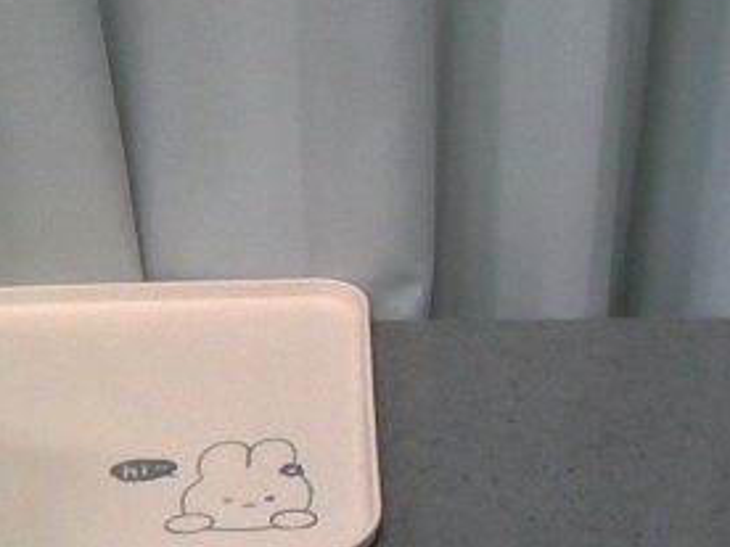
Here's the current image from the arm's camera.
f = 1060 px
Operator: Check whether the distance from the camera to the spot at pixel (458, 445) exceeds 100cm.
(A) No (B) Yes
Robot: A
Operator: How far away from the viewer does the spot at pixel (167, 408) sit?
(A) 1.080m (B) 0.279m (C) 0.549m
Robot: C
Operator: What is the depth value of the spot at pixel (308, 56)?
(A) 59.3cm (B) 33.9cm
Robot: A
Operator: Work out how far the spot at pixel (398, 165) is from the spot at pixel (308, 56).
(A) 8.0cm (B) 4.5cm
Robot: A
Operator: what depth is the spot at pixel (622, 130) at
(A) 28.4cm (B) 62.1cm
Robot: B
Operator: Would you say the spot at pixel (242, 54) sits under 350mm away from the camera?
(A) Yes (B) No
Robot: B
